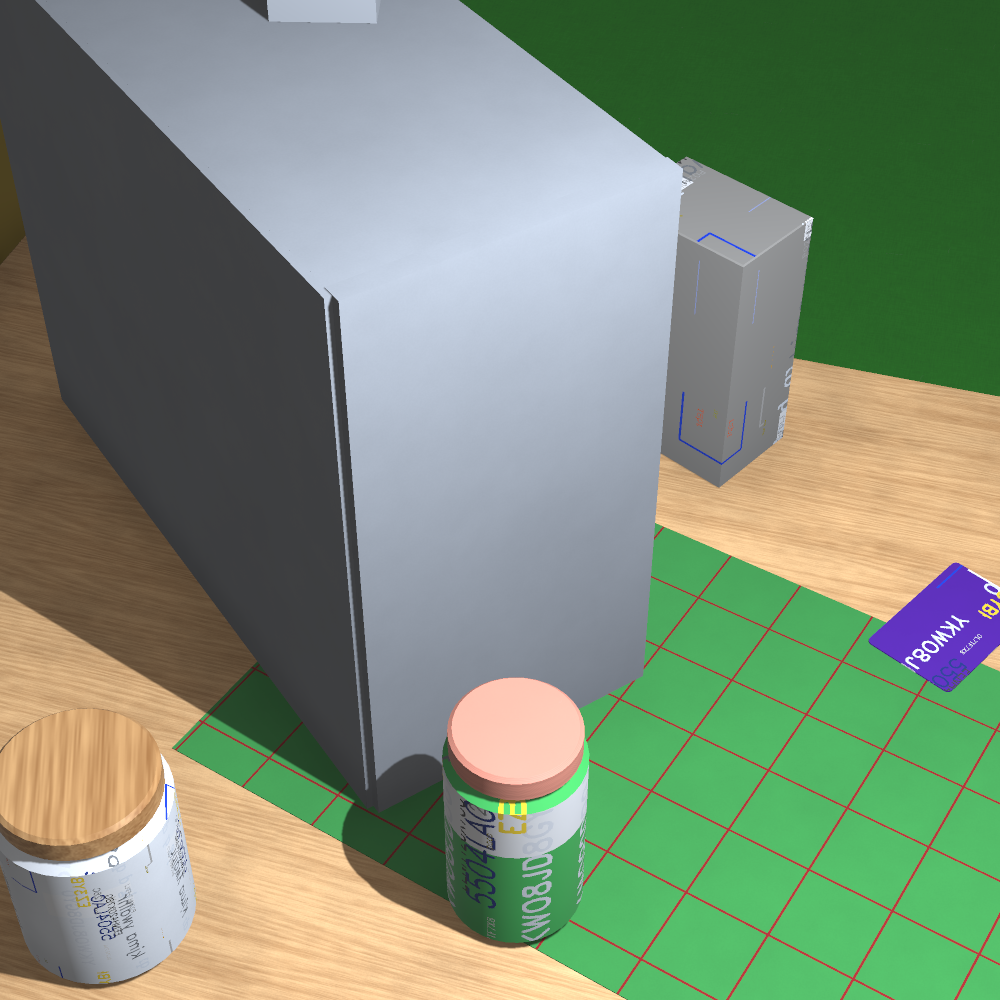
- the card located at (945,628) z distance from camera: 100.9 centimetres
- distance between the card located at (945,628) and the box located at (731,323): 20.6 centimetres
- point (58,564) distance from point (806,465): 44.8 centimetres
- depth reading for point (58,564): 104.9 centimetres
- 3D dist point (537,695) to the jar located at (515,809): 5.3 centimetres
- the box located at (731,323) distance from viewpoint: 101.1 centimetres
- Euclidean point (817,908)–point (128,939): 32.6 centimetres
